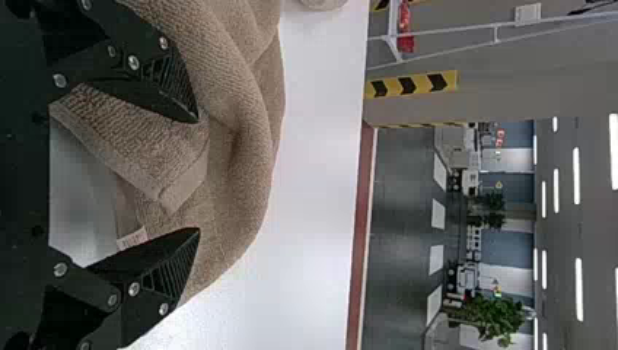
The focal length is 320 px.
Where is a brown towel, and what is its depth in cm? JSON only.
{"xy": [194, 169], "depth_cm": 20.5}
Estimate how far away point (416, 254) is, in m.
4.914
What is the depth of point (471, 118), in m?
2.465
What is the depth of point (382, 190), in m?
3.374
